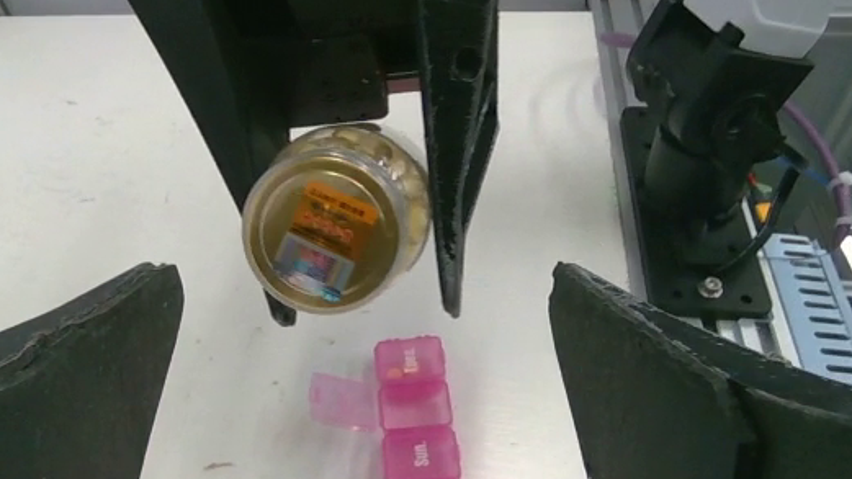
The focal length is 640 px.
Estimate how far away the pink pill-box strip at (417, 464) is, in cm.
32.8
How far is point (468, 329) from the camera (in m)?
0.400
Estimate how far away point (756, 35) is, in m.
0.326
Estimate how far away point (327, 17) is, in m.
0.193
